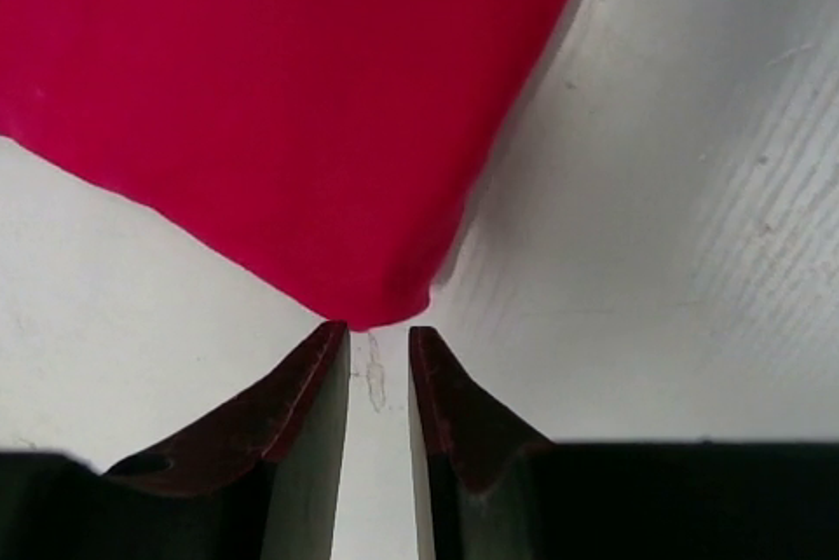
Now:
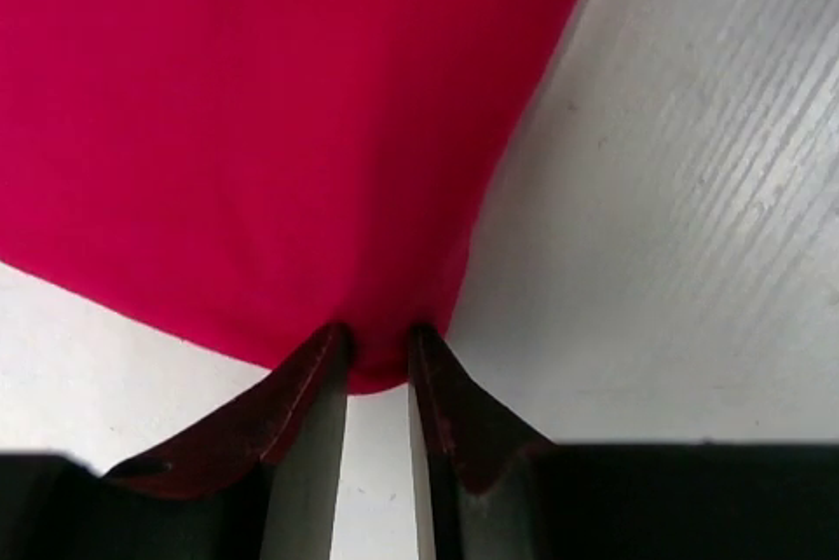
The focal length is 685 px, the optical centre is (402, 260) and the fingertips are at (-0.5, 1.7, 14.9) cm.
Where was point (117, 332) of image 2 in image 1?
[212, 273]
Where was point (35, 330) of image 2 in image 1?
[144, 273]
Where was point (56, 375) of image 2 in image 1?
[157, 313]
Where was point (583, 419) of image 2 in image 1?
[571, 336]
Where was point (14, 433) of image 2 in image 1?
[114, 367]
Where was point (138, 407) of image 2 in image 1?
[222, 339]
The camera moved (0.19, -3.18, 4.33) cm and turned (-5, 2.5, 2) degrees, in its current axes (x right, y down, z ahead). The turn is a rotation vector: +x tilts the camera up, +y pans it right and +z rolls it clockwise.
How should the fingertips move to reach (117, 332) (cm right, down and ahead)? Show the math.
Same point in image 1: (212, 273)
Lens distortion: small
With the camera's turn undone = (212, 273) rotated by (5, -2.5, -2) degrees = (179, 220)
Shift in y = 220 - 332 = -112 px
Pixels from centre = 220 - 260 = -40 px
Depth = (focal length * move down - pixels from centre * move ahead) / shift = (685 * (-3.18) - (-40) * 4.33) / (-112) = (-2178.3 - (-173.2)) / (-112) = -2005.1 / (-112) = 17.9 cm
Right of the camera = (x - centre x) * depth / focal length = (117 - 402) * 17.9 / 685 = -7.4 cm
Down from the camera = (y - centre y) * depth / focal length = (332 - 260) * 17.9 / 685 = 1.9 cm
Offset = (right, down, depth) - fingertips = (-7.4, 1.9, 17.9) - (-0.5, 1.7, 14.9) = (-6.9, 0.2, 3.0) cm
Would the fingertips close on that exact spot? no
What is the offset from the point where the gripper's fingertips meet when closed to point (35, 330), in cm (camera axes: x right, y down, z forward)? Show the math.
Same point in image 1: (144, 273)
Lens distortion: small
With the camera's turn undone = (144, 273) rotated by (5, -2.5, -2) degrees = (108, 223)
Shift in y = 223 - 330 = -107 px
Pixels from centre = 223 - 260 = -37 px
Depth = (focal length * move down - pixels from centre * move ahead) / shift = (685 * (-3.18) - (-37) * 4.33) / (-107) = (-2178.3 - (-160.21)) / (-107) = -2018.09 / (-107) = 18.9 cm
Right of the camera = (x - centre x) * depth / focal length = (35 - 402) * 18.9 / 685 = -10.1 cm
Down from the camera = (y - centre y) * depth / focal length = (330 - 260) * 18.9 / 685 = 1.9 cm
Offset = (right, down, depth) - fingertips = (-10.1, 1.9, 18.9) - (-0.5, 1.7, 14.9) = (-9.6, 0.2, 4.0) cm
Would the fingertips close on that exact spot? no
